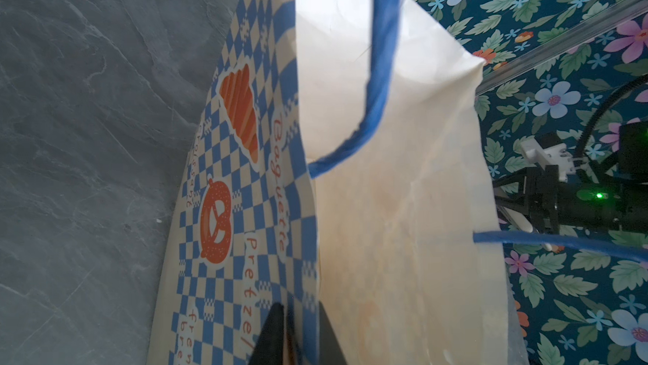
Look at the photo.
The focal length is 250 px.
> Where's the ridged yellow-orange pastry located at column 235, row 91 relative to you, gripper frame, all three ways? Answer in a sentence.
You'd move 3.5 centimeters to the left, 6.4 centimeters up and 8.0 centimeters forward.
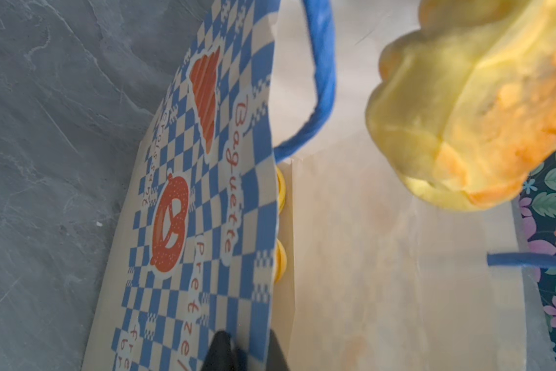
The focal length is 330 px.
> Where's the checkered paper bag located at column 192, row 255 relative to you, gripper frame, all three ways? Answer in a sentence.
You'd move 2.0 centimeters to the left, 0.6 centimeters up and 3.1 centimeters forward.
